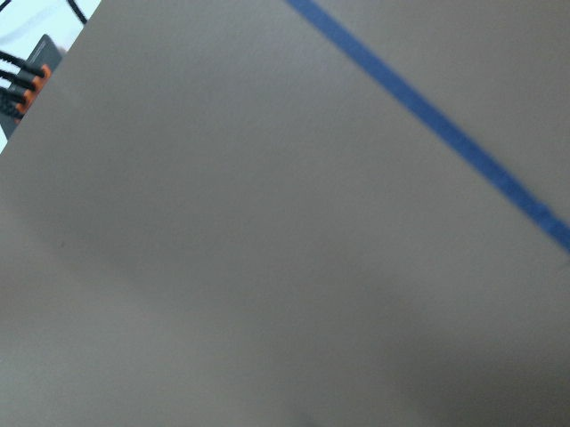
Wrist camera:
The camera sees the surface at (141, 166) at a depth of 10 in.
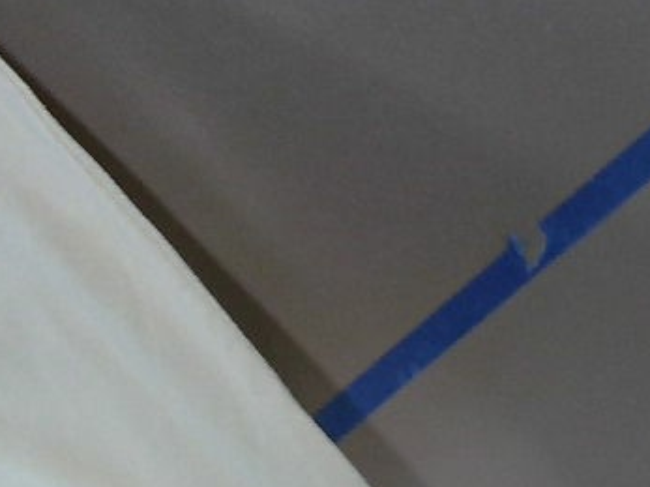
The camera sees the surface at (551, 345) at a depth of 9 in.
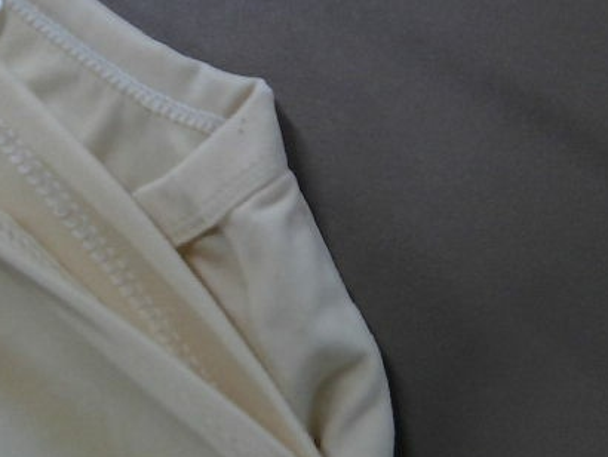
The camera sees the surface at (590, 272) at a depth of 6 in.
